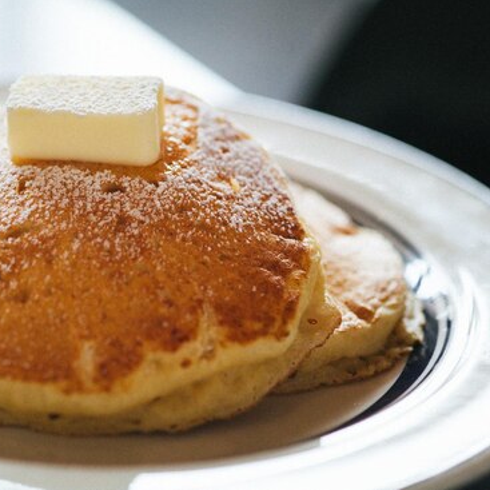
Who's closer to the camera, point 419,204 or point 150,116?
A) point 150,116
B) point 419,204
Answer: A)
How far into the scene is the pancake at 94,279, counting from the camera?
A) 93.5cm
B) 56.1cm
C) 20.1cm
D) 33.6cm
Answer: D)
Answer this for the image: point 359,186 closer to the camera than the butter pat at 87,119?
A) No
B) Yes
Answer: A)
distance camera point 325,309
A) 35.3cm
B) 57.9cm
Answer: A)
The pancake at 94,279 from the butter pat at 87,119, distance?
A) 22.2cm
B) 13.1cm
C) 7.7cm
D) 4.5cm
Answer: D)
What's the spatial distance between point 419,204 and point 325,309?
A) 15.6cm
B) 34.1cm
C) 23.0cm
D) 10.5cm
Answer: D)
